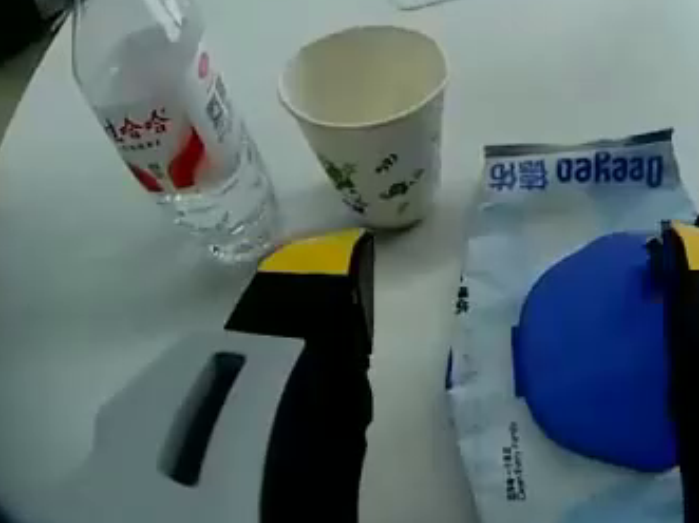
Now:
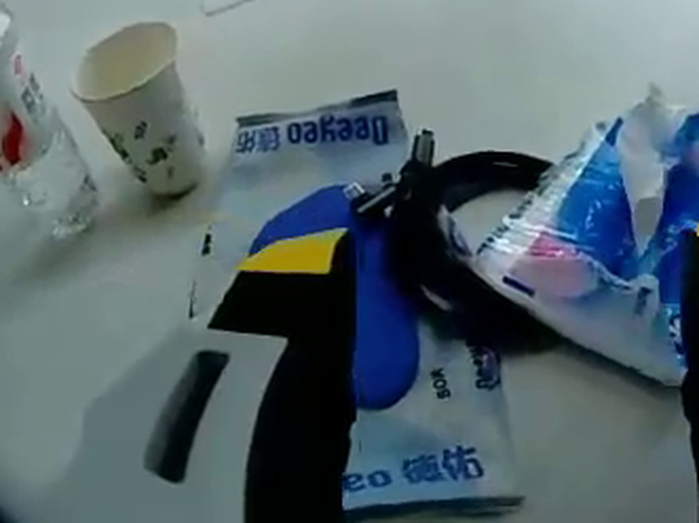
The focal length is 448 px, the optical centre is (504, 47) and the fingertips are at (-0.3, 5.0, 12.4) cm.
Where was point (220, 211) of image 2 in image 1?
[473, 258]
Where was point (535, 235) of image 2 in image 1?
out of view
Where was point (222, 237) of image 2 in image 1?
[482, 290]
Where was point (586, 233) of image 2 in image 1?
out of view
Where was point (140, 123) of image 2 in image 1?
[389, 156]
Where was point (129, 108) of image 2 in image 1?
[382, 140]
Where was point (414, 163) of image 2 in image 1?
out of view
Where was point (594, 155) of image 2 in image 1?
out of view
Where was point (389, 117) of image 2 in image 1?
[664, 157]
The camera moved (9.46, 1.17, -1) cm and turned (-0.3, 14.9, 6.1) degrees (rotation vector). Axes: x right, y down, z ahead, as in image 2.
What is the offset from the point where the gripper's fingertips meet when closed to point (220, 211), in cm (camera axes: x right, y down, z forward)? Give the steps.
Match in image 1: (473, 258)
Lens distortion: too large to triangulate
Estimated depth ≈ 18.6 cm
Right of the camera ≈ -14.7 cm
Down from the camera ≈ 8.5 cm
From the fingertips = (right, down, depth) - fingertips = (-14.7, 8.5, 18.6) - (-0.3, 5.0, 12.4) = (-14.4, 3.5, 6.2) cm
Is that point where the fingertips would close? no
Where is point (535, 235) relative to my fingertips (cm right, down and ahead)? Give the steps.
Match in image 1: out of view, so can't triangulate
Estimated depth ≈ 17.7 cm
Right of the camera ≈ 1.3 cm
Down from the camera ≈ 7.9 cm
From the fingertips = (right, down, depth) - fingertips = (1.3, 7.9, 17.7) - (-0.3, 5.0, 12.4) = (1.6, 2.9, 5.3) cm
Is that point where the fingertips would close? no
